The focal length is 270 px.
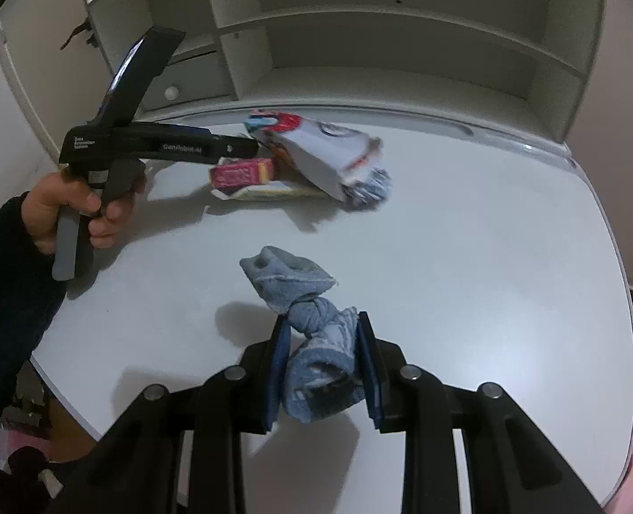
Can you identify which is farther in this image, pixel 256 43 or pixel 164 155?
pixel 256 43

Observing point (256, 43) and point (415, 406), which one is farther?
point (256, 43)

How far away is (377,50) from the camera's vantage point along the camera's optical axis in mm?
345

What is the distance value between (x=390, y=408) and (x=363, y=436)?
80 millimetres

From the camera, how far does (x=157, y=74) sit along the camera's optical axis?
0.133m

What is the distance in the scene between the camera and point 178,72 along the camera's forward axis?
322 millimetres

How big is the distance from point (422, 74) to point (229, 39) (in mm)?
308

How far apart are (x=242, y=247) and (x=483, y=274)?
6.94 inches

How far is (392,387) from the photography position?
0.072 meters

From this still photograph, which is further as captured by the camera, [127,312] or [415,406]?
[127,312]

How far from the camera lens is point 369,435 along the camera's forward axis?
0.123 m

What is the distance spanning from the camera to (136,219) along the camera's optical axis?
0.778 feet

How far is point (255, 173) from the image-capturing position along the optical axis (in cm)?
20.1

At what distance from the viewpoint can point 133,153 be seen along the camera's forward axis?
0.143 metres

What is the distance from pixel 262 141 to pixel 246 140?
0.071ft

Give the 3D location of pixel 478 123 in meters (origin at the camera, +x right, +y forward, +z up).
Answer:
(0.199, 0.263, 0.166)

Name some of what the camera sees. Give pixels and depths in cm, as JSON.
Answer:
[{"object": "white table", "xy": [476, 255], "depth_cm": 17.3}, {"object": "knotted blue-grey cloth", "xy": [310, 330], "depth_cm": 10.3}]

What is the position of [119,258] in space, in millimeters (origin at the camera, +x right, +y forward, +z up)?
(-189, 211, -2)
